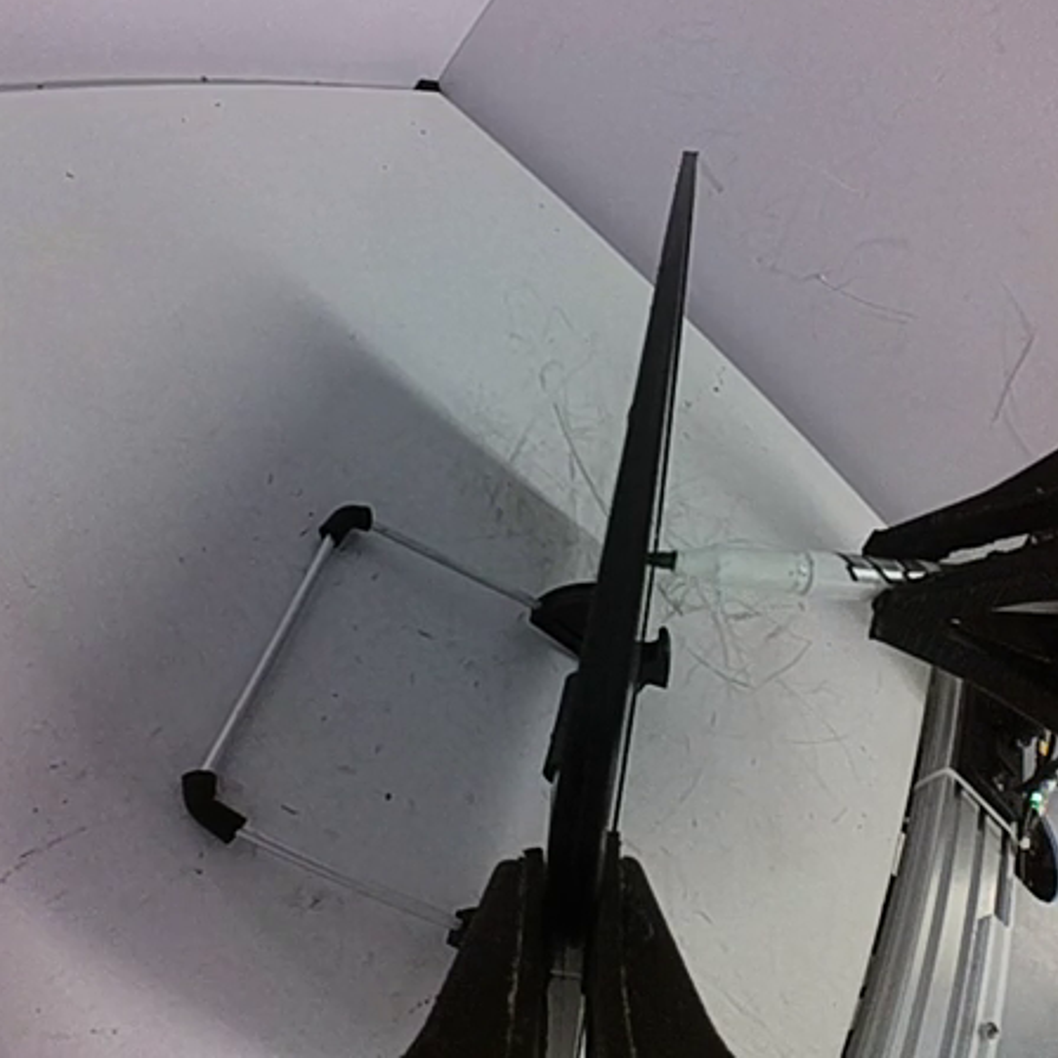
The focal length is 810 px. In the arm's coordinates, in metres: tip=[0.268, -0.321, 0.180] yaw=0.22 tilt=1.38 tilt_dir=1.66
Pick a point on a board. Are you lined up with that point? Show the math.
Board: at (643, 492)
Going straight down, the gripper lands at: (243, 1034)
Gap right in the image ≈ -0.007 m (measured parallel to the ground, though from here the point appears right of the landing spot)
Gap up in the image ≈ 0.048 m
Image right, in the arm's axes = (cos(yaw), sin(yaw)) = (cos(0.22), sin(0.22)) = (0.976, 0.218)
Image up, in the arm's axes = (-sin(yaw), cos(yaw)) = (-0.218, 0.976)
Move = gap right · image right + gap up · image up = -0.007 · (0.976, 0.218) + 0.048 · (-0.218, 0.976) = (-0.017, 0.045) m
Goal = tip + move = (0.268, -0.321) + (-0.017, 0.045) = (0.251, -0.276) m
Distance to move = √((-0.017)² + 0.045²) = 0.048 m
Lined up (within 0.02 m)? 0.048 ≥ 0.02, so no
